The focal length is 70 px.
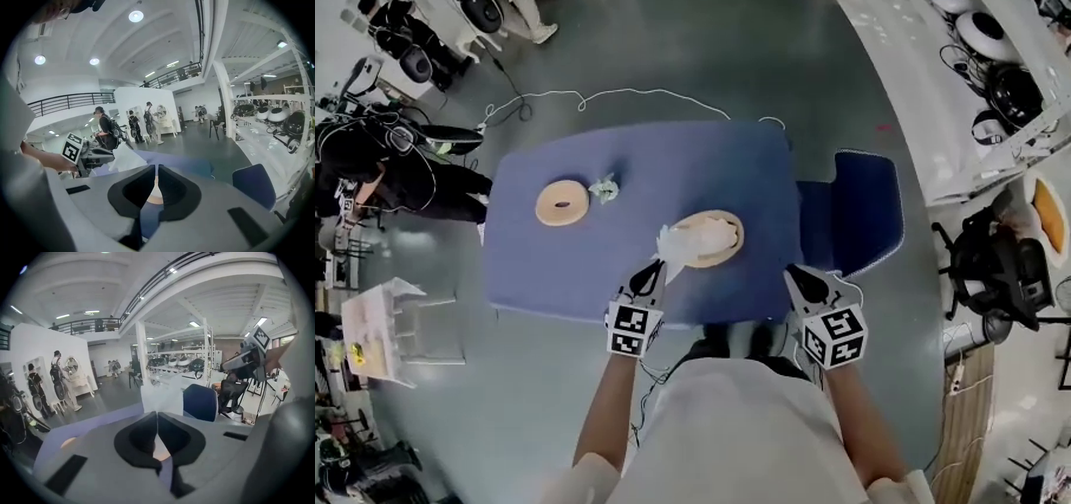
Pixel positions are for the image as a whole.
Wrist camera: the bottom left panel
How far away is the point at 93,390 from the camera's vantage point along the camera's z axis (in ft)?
7.849

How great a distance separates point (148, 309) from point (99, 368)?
180.39 inches

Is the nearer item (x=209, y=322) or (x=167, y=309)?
(x=167, y=309)

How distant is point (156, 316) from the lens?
2520mm

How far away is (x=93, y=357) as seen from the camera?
3783mm

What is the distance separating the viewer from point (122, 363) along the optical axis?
17.399ft

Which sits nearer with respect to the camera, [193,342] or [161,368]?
[161,368]

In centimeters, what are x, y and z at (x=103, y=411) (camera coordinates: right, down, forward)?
(-130.0, 84.6, 146.7)

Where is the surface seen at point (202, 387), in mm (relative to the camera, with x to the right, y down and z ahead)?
(452, 106, 657)

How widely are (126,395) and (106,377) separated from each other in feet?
11.321

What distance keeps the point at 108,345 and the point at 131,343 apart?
1.793m

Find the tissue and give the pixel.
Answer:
(159, 395)

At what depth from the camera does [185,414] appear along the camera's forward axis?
0.476 m

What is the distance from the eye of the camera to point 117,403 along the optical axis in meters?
1.802

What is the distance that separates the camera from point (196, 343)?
562.7cm

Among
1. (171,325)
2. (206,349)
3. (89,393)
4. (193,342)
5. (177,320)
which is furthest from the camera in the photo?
(193,342)

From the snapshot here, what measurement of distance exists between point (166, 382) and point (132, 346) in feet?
15.648

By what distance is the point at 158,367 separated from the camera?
7.375 feet
